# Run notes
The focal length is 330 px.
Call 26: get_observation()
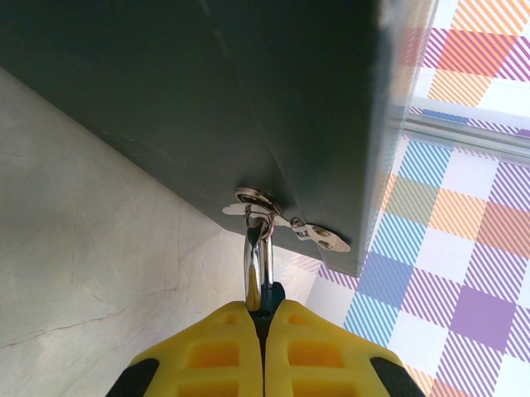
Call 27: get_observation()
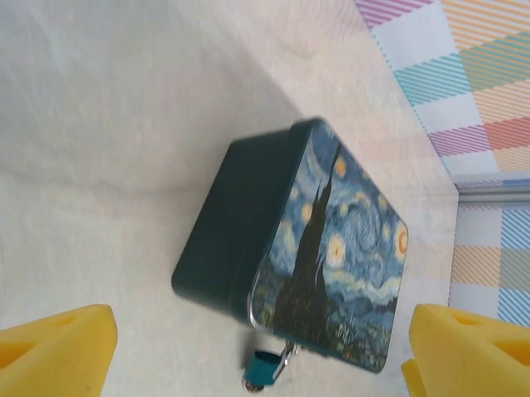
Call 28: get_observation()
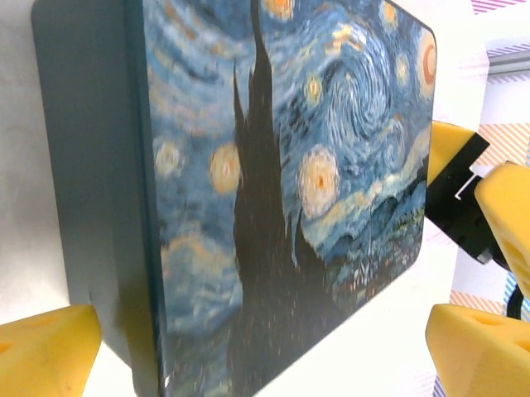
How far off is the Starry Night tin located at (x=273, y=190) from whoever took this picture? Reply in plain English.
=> I'd estimate 9 centimeters.
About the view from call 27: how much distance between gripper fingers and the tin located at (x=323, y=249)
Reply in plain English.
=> About 11 centimeters.
